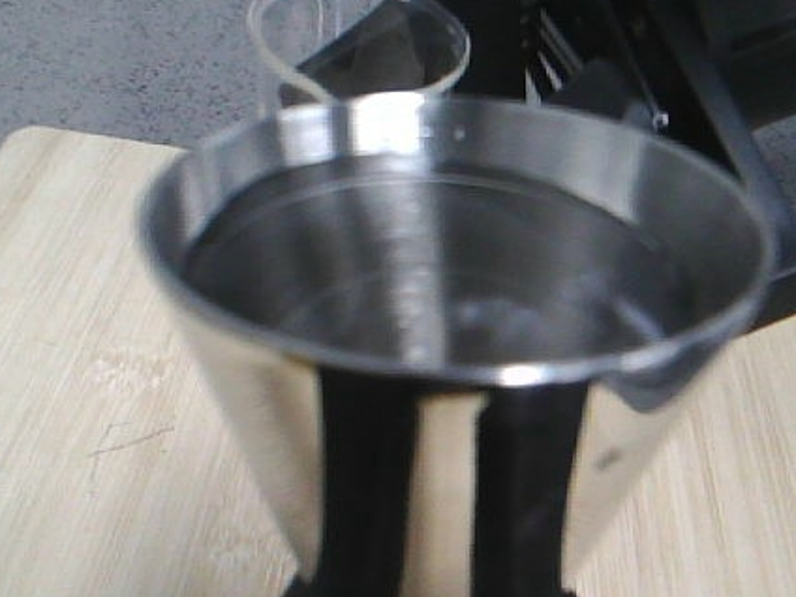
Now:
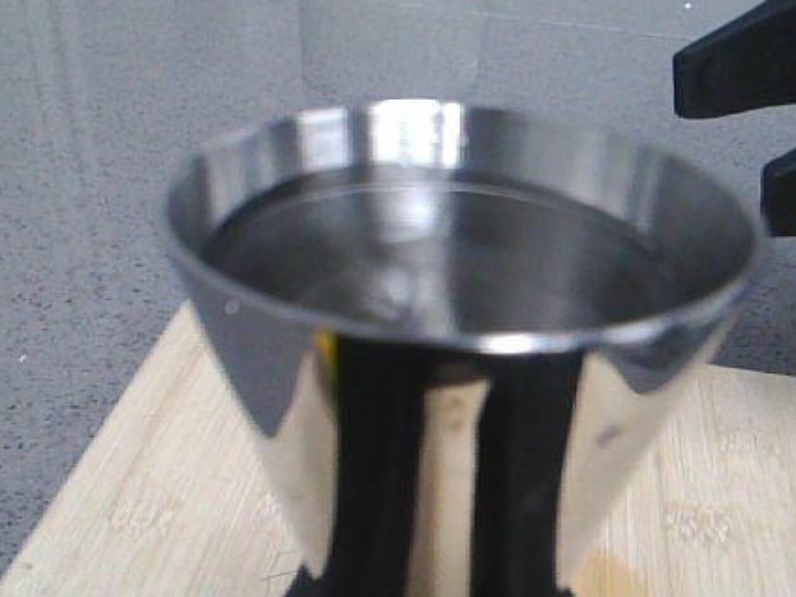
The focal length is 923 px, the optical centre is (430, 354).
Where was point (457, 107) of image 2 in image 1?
moved
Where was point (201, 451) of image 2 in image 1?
[23, 310]
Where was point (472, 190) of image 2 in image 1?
moved
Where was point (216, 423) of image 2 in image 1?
[42, 277]
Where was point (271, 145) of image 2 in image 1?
moved
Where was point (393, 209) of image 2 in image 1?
moved
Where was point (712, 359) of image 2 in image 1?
hidden
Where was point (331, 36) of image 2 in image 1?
out of view
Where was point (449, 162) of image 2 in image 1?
moved
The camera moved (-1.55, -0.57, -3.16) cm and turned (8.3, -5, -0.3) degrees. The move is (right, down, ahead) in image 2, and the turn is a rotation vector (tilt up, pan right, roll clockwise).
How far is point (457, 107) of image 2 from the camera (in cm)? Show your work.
In image 1: it moved, so can't triangulate
Depth ≈ 10.4 cm
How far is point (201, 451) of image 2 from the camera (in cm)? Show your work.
In image 1: (23, 310)
Lens distortion: small
Without the rotation = (23, 310) rotated by (-8.3, 5, 0.3) degrees = (115, 441)
Disparity in x = 115 - 201 = -86 px
Pixels from centre = 115 - 430 = -315 px
Depth = (focal length · move right - pixels from centre · move ahead) / disparity = (923 · (-1.55) - (-315) · (-3.16)) / (-86) = (-1430.65 - 995.4) / (-86) = -2426.05 / (-86) = 28.2 cm
